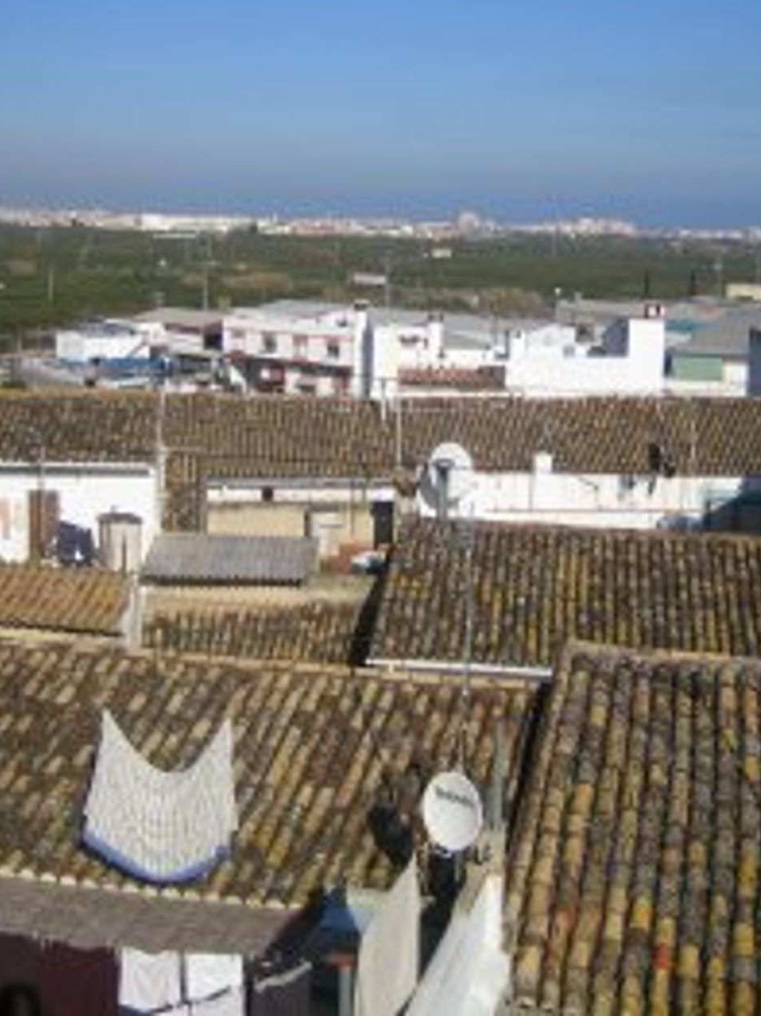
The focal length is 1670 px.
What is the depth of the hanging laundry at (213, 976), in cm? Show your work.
Edges: (183, 976), (244, 976)
True size: about 31.9 cm
Size in pixels = 244 - 183 = 61 px
Depth = focal length * true size / size in pixels = 1670 * 31.9 / 61 = 873.3 cm
